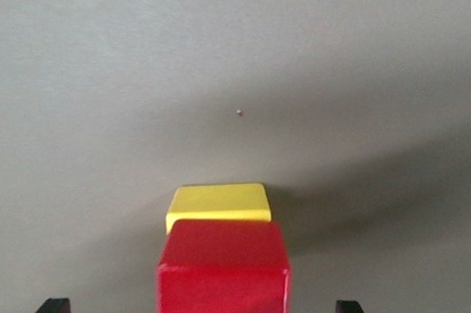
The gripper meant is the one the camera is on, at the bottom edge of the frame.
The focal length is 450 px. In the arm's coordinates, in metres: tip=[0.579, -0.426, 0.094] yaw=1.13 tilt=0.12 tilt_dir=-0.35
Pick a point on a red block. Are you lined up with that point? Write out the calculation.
Red block: at (225, 304)
Going straight down, the gripper lands at: (204, 308)
Error right in the image ≈ 0.007 m
Error up in the image ≈ 0.001 m
Image right, in the arm's axes = (cos(yaw), sin(yaw)) = (cos(1.13), sin(1.13)) = (0.427, 0.904)
Image up, in the arm's axes = (-sin(yaw), cos(yaw)) = (-0.904, 0.427)
Move = error right * image right + error up * image up = 0.007 * (0.427, 0.904) + 0.001 * (-0.904, 0.427) = (0.002, 0.007) m
Goal = tip + move = (0.579, -0.426) + (0.002, 0.007) = (0.581, -0.419) m
Distance to move = sqrt(0.002^2 + 0.007^2) = 0.007 m
Lined up (within 0.02 m)? 0.007 < 0.02, so yes
